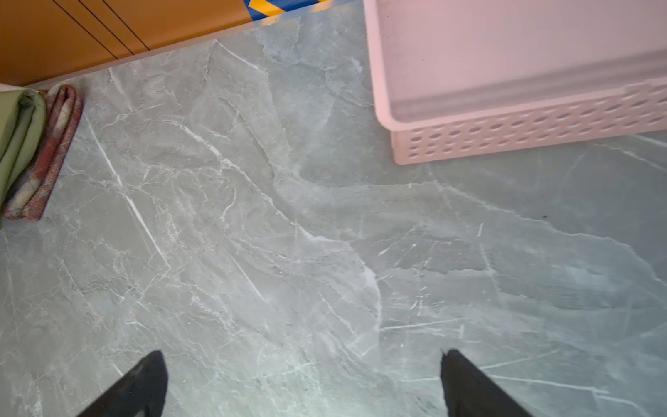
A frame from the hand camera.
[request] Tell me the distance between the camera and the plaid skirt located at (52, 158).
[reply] 389 millimeters.
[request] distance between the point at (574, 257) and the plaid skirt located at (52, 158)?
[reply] 654 millimeters.
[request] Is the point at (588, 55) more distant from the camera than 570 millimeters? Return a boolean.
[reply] False
